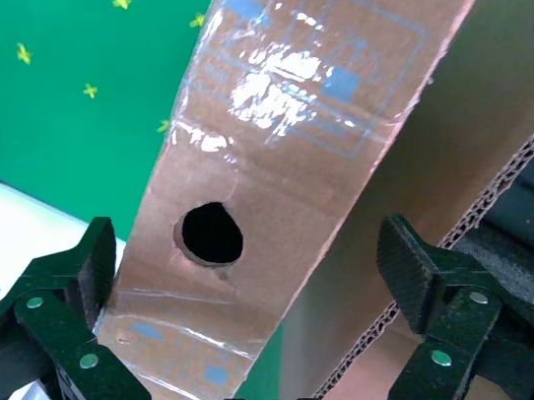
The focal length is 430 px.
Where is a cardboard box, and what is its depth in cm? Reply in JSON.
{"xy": [326, 37], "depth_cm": 9.2}
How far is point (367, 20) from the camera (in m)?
0.090
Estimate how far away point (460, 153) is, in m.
0.166
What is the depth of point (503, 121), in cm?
15.0
